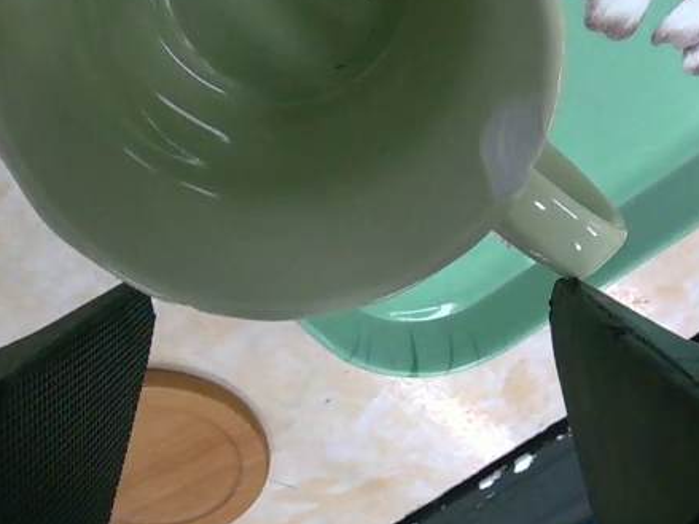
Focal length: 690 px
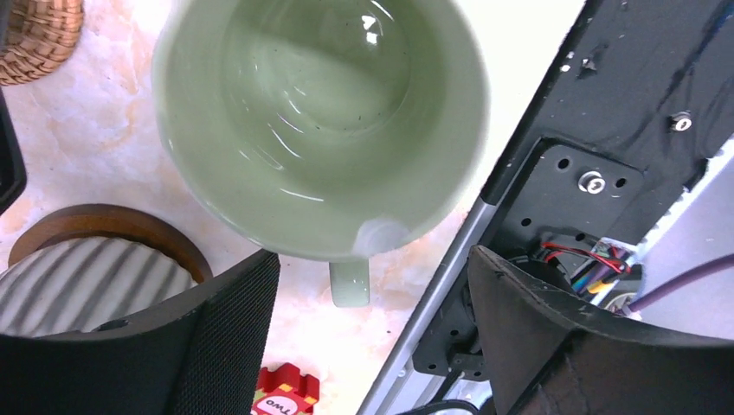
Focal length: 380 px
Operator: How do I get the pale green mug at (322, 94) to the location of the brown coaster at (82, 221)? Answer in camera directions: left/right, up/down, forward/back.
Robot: 13.2 centimeters to the left; 6.1 centimeters down; 1.9 centimeters forward
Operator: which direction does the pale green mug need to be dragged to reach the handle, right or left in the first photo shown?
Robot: right
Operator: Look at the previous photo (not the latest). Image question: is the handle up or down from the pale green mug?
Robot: down
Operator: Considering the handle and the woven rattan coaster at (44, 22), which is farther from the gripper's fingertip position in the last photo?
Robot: the woven rattan coaster
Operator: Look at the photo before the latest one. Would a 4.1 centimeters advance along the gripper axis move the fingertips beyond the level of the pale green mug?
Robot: no
